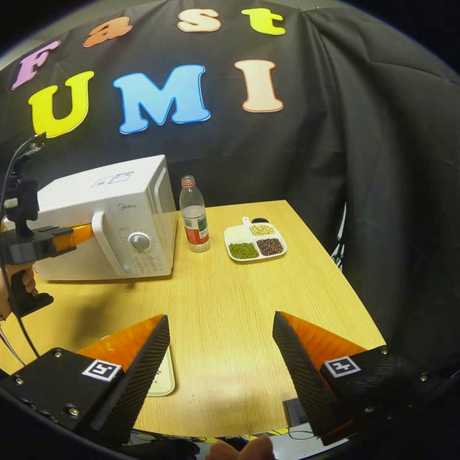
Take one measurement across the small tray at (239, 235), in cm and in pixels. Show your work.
True size ~ 15.8 cm
Edges: (224, 243), (280, 233)
Size in pixels = sqrt((280 - 224)**2 + (243 - 233)**2) = 57 px
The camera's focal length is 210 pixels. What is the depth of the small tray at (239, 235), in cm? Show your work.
Distance = focal length * true size / size in pixels = 210 * 15.8 / 57 = 58.2 cm
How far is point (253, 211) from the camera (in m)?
0.72
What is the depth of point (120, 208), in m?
0.35
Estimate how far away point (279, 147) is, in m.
0.70
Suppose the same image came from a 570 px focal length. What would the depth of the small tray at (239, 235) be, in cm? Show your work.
Distance = focal length * true size / size in pixels = 570 * 15.8 / 57 = 158.0 cm
